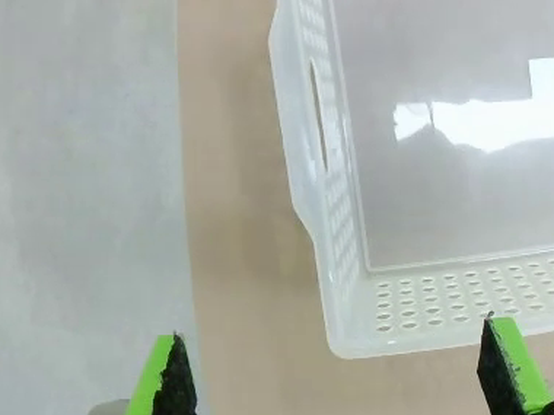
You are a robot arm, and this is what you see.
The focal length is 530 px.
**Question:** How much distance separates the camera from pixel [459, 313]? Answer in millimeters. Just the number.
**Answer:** 236

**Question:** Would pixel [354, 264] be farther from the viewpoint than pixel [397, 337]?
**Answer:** Yes.

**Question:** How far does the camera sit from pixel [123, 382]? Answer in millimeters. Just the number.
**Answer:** 1397

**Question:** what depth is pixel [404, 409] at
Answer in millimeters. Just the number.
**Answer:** 313

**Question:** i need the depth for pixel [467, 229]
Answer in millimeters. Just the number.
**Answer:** 281

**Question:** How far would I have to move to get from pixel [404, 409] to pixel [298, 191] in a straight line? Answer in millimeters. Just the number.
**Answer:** 179

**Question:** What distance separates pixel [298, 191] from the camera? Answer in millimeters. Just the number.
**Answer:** 219

